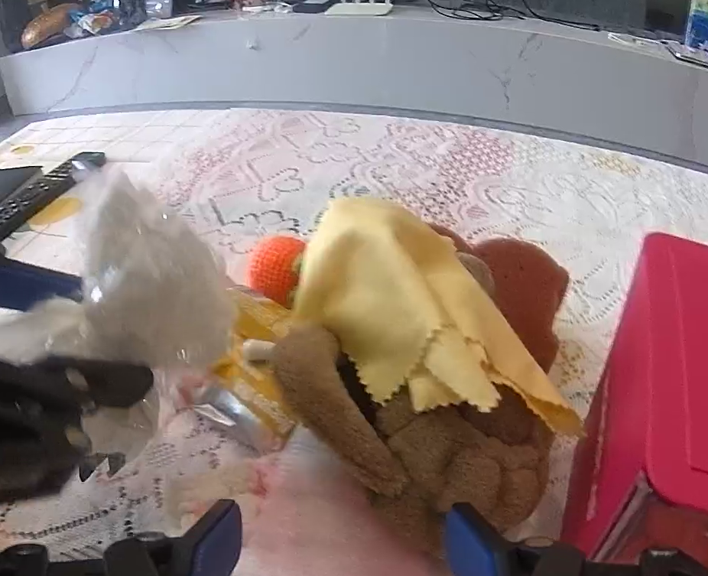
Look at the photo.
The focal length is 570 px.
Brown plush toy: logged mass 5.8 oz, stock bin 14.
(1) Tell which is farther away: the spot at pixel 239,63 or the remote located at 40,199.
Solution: The spot at pixel 239,63.
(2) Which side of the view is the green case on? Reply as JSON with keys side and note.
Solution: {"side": "right", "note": "the case is pinkish red, not green"}
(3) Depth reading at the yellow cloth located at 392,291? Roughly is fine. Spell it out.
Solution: One hundred ninety-four millimetres.
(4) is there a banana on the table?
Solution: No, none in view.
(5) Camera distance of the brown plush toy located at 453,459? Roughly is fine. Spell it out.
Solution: One hundred eighty-three millimetres.
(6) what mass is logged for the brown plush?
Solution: 5.8 oz
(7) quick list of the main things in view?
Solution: yellow cloth, brown plush, orange knitted ball, yellow packet, clear plastic, red case, remote, lace tablecloth, gripper
